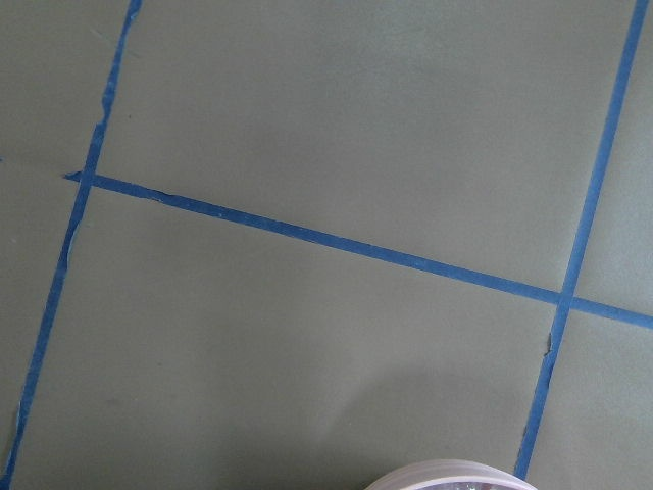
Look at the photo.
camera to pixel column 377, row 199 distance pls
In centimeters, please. approximately 38.7 cm
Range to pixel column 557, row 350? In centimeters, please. approximately 38.5 cm
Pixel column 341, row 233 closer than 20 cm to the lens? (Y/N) N
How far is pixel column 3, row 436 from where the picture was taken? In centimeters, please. approximately 38.6 cm
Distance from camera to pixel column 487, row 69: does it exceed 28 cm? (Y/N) Y
